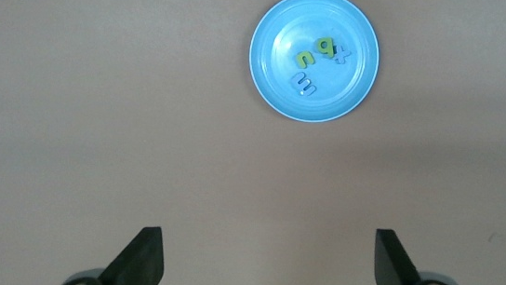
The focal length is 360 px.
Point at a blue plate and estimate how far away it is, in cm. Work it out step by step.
Location: (280, 34)
Edge pixels: (249, 57), (379, 57)
Apparent span = 379 - 249 = 130 px
Actual span ≈ 20.0 cm
Depth = focal length × actual span / apparent span = 360 × 20.0 / 130 = 55.4 cm
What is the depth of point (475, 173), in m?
0.606
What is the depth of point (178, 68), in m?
0.589
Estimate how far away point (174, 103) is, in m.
0.599
